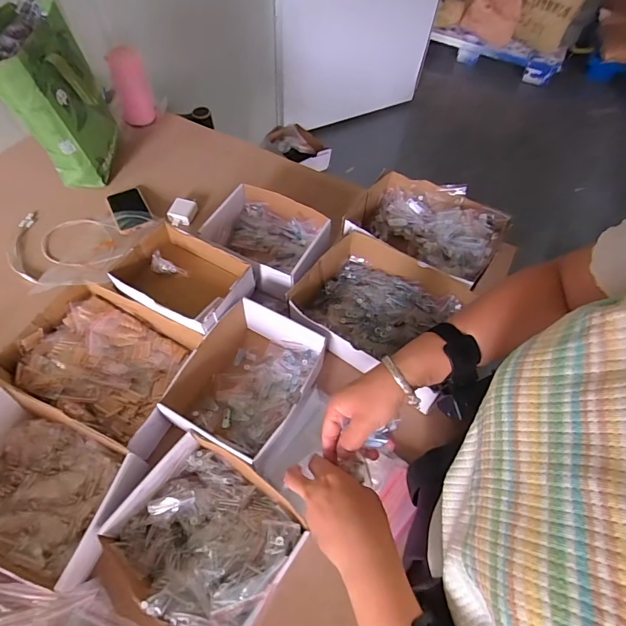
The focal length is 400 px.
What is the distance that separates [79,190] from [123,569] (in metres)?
0.813

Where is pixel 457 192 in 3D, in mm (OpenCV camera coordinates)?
(303, -252, 831)

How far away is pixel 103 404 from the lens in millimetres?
651

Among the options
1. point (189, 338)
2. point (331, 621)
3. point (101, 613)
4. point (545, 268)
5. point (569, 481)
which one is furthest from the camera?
point (189, 338)

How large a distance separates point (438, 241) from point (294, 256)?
0.301m

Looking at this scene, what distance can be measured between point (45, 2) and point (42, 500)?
937mm

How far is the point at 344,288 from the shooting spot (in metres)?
0.787

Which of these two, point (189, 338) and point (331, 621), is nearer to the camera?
point (331, 621)

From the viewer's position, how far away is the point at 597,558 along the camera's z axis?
0.642 feet

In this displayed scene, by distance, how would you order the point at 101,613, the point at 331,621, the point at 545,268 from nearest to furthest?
the point at 545,268 → the point at 101,613 → the point at 331,621

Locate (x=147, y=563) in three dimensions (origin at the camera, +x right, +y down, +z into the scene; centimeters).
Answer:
(-22.0, 33.3, 52.9)

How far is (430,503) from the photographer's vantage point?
44.3cm

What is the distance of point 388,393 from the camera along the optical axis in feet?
1.372

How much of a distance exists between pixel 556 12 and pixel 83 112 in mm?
2529

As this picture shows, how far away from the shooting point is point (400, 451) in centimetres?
64.7

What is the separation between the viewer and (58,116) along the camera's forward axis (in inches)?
31.01

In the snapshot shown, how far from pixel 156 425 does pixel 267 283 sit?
31.8 cm

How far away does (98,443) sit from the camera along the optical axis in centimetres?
60.9

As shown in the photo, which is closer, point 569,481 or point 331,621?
point 569,481

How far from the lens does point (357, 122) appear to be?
2.138m

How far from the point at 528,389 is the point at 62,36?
101.3 cm

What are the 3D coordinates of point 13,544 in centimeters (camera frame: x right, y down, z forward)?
(-39.1, 30.1, 51.8)
